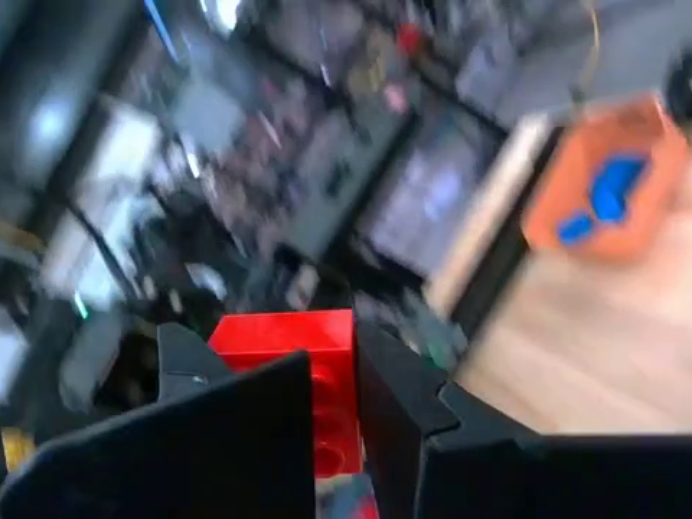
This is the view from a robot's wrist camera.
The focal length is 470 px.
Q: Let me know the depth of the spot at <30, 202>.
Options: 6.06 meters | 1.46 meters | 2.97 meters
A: 2.97 meters
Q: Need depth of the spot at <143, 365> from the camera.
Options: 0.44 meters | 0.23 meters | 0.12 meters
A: 0.23 meters
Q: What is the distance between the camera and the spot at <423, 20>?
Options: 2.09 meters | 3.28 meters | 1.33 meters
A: 2.09 meters
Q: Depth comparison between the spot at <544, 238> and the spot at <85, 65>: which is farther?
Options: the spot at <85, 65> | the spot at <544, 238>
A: the spot at <85, 65>
